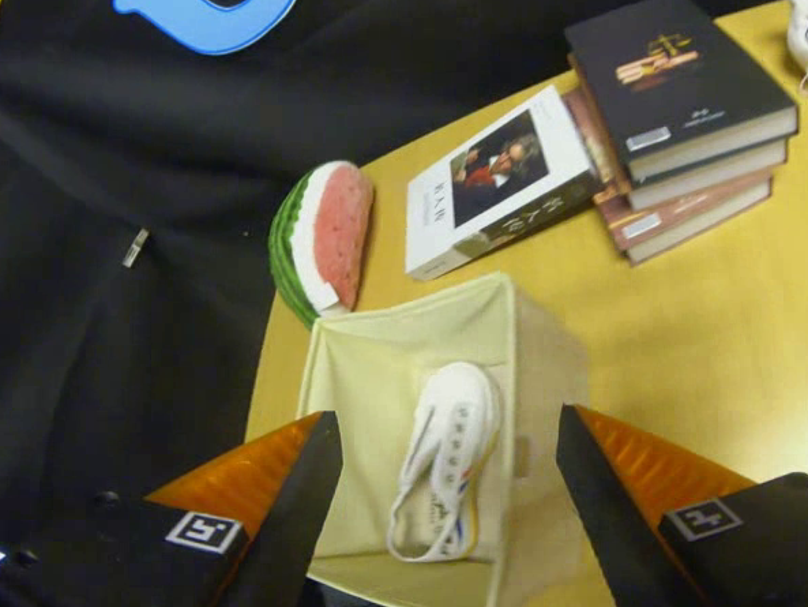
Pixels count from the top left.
(1) If this image were shown on a transparent display and viewed from its back, is the single book to the left or right of the watermelon-slice toy?
a. right
b. left
Solution: b
(2) If the wrist camera were rolled a full turn about its viewing axis before the shot, which side of the single book would the watermelon-slice toy appear on, right or left?
a. left
b. right
Solution: a
